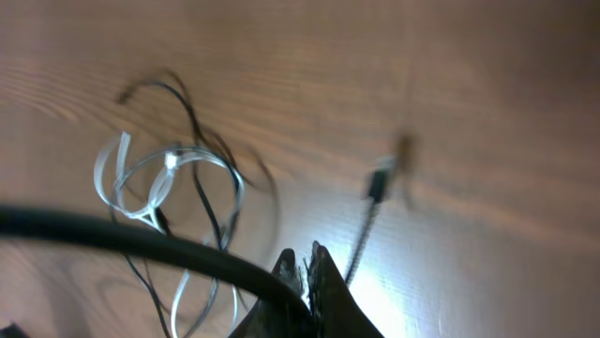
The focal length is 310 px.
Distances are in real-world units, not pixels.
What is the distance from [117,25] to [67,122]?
0.17m

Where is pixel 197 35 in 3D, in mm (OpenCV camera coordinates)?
(-105, -140, 320)

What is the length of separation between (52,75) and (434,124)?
526 millimetres

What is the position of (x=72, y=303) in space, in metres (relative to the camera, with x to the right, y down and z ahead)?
(-0.338, 0.205, 0.454)

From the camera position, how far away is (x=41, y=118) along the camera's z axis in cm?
46.8

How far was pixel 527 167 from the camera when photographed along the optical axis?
0.652ft

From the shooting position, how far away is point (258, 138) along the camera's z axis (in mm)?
291

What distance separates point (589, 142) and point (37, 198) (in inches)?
26.32

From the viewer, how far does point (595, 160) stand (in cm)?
18.4

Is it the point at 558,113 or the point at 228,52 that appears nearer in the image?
the point at 558,113

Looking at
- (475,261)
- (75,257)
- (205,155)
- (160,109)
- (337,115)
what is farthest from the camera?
(75,257)

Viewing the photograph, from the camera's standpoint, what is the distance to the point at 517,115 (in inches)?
7.87

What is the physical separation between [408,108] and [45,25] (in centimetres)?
53.7

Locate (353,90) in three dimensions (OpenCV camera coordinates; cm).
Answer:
(4.6, -6.3, 24.8)

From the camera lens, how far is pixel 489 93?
20.6 cm

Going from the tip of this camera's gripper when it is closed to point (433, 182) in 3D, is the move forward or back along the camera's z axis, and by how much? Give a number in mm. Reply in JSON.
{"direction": "forward", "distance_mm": 130}

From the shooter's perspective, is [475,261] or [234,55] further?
[234,55]

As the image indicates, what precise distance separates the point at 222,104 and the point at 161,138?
9.5 centimetres

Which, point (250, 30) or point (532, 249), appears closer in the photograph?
point (532, 249)

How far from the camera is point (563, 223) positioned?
0.19m

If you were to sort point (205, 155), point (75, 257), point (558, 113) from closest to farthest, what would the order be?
1. point (558, 113)
2. point (205, 155)
3. point (75, 257)

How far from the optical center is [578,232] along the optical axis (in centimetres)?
18.8

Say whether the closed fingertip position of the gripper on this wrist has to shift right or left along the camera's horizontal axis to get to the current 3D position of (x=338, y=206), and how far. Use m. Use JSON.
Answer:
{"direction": "right", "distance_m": 0.035}

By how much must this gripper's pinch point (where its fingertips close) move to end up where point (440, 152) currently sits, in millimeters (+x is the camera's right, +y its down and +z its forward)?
(105, -46, 127)

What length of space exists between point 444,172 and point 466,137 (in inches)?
1.11

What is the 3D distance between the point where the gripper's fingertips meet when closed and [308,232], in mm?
179

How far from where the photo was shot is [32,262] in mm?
502
